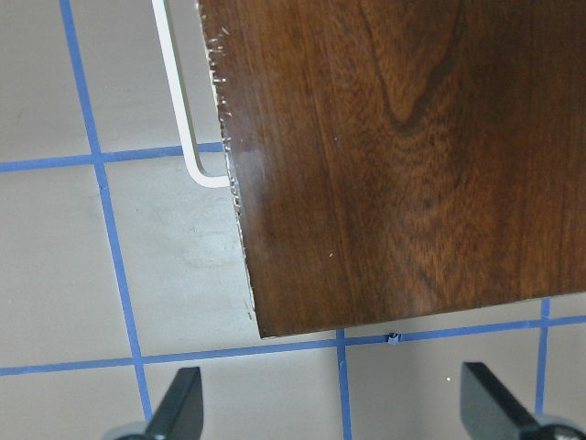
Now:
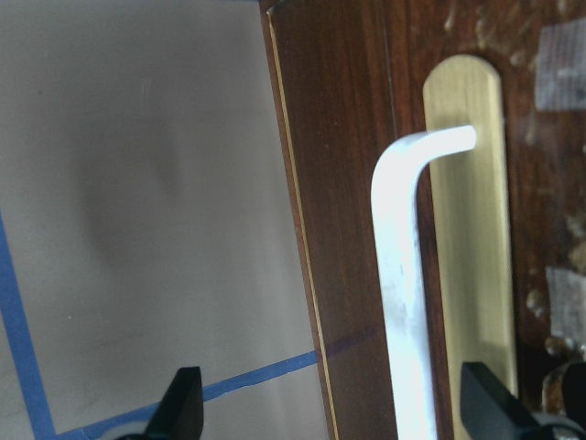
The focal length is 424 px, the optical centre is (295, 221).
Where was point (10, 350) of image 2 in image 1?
[79, 100]
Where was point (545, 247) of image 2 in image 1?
out of view
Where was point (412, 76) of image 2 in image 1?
out of view
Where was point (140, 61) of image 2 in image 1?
out of view
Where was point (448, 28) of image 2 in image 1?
out of view
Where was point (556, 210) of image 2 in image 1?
out of view
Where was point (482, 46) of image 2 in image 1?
out of view
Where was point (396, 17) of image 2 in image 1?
out of view
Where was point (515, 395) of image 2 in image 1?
on the gripper
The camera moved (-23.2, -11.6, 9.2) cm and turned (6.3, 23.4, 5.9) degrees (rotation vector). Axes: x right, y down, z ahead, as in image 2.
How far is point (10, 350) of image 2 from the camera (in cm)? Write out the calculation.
Same point in image 1: (79, 100)
Lens distortion: small
Corrected for the turn = (79, 100) rotated by (-6.3, -23.4, -5.9) degrees = (-220, 154)
Disparity in x = -220 - 10 = -230 px
Pixels from centre = -220 - 295 = -515 px
Depth = (focal length * move right - pixels from centre * move ahead) / disparity = (424 * (-23.2) - (-515) * 9.2) / (-230) = (-9836.8 - (-4738)) / (-230) = -5098.8 / (-230) = 22.2 cm
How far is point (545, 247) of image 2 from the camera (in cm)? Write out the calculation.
Same point in image 1: out of view, so can't triangulate
Depth by eye ≈ 11.7 cm
